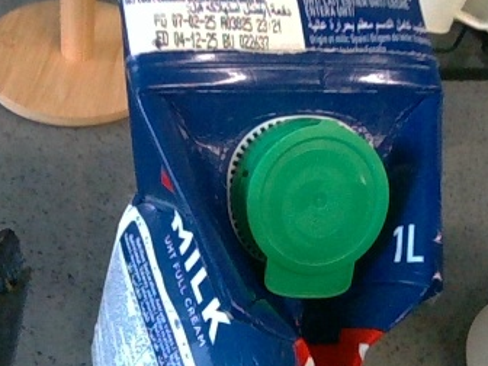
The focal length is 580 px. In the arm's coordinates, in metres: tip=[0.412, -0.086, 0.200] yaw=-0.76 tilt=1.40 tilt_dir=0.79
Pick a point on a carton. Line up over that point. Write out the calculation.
Carton: pixel (283, 137)
Going straight down, the gripper lands at: (250, 249)
Gap right in the image: about 0.004 m
Gap up in the image: about 0.015 m
Image right, in the arm's axes = (cos(yaw), sin(yaw)) = (cos(-0.76), sin(-0.76)) = (0.725, -0.689)
Image up, in the arm's axes = (-sin(yaw), cos(yaw)) = (0.689, 0.725)
Move = gap right * image right + gap up * image up = 0.004 * (0.725, -0.689) + 0.015 * (0.689, 0.725) = (0.013, 0.008) m
Target = tip + move = (0.412, -0.086) + (0.013, 0.008) = (0.425, -0.078) m
Distance to move = sqrt(0.013^2 + 0.008^2) = 0.015 m
Already lined up (within 0.02 m)? 0.015 < 0.02, so yes
